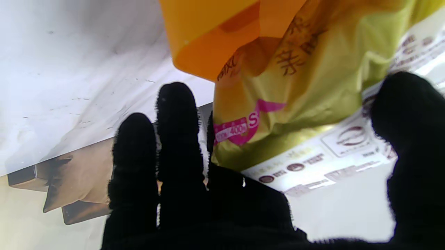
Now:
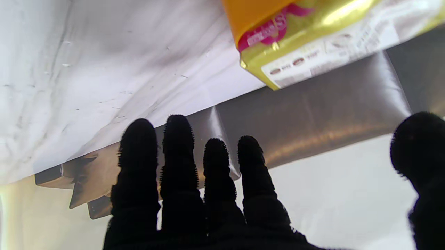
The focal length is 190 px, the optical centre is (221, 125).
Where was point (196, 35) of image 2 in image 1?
[149, 37]
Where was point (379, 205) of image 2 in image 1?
[367, 221]
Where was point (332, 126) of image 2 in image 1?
hidden
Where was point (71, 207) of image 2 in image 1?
[44, 210]
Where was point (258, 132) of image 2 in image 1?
hidden
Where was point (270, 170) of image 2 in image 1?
hidden
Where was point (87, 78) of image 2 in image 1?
[20, 86]
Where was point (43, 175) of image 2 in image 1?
[16, 176]
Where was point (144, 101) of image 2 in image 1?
[109, 106]
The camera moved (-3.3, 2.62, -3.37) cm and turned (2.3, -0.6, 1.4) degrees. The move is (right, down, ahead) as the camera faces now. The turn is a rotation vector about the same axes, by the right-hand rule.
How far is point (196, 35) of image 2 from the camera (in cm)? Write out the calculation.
Same point in image 1: (149, 37)
Lens distortion: small
Corrected for the turn = (149, 37) rotated by (-2.3, 0.6, -1.4) degrees = (150, 48)
Shift in x = 150 − 196 = -46 px
Pixels from centre = 150 − 221 = -71 px
Depth = (focal length × move right − pixels from centre × move ahead) ÷ shift = (190 × (-3.3) − (-71) × (-3.37)) ÷ (-46) = (-627 − 239.27) ÷ (-46) = -866.27 ÷ (-46) = 18.8 cm
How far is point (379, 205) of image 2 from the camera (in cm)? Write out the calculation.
Same point in image 1: (367, 221)
Lens distortion: small
Corrected for the turn = (367, 221) rotated by (-2.3, 0.6, -1.4) degrees = (376, 228)
Shift in y = 228 − 205 = 23 px
Pixels from centre = 228 − 125 = 103 px
Depth = (focal length × move down − pixels from centre × move ahead) ÷ shift = (190 × 2.62 − 103 × (-3.37)) ÷ 23 = (497.8 − (-347.11)) ÷ 23 = 844.91 ÷ 23 = 36.7 cm
